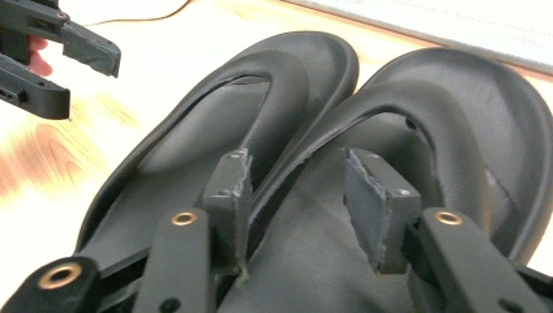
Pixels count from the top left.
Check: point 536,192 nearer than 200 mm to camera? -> yes
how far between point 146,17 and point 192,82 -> 159 mm
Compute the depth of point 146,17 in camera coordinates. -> 353 mm
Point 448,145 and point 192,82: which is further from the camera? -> point 192,82
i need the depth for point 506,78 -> 166 mm
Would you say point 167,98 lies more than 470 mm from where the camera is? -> no
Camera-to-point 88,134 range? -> 274 mm
